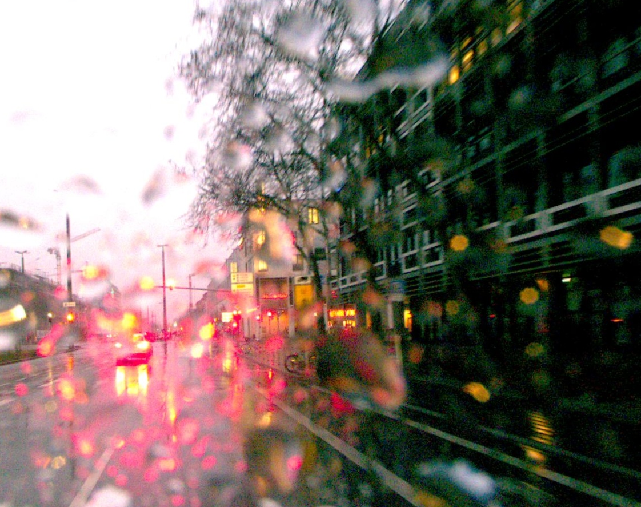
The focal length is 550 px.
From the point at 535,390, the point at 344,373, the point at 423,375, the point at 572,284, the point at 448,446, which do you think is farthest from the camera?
the point at 572,284

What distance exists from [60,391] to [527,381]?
42.8 meters

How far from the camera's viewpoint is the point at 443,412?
35.6 ft

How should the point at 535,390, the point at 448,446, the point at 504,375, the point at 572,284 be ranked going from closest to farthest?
the point at 448,446, the point at 535,390, the point at 504,375, the point at 572,284

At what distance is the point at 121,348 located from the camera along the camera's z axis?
27.0m

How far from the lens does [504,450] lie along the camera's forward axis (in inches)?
295

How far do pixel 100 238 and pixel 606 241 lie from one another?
39977 millimetres

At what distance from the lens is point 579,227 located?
22804 mm

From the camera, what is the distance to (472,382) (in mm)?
15174

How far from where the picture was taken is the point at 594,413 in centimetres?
1019

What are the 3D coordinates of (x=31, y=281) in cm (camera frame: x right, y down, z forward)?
(-2587, 213, 4527)

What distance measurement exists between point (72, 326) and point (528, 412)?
146ft

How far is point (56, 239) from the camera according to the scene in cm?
4626

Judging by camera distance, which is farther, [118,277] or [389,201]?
[118,277]

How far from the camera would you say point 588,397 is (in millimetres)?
11796

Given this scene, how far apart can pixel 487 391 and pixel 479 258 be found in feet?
46.8

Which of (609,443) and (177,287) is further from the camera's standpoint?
(177,287)

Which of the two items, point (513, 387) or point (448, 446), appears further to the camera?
point (513, 387)

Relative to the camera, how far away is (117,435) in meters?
7.65

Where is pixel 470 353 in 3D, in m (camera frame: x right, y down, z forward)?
(4.82, 3.48, 20.51)

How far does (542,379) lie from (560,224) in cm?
955

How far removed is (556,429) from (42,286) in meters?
46.3

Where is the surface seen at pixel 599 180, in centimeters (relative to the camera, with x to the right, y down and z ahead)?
(828, -208, 2060)
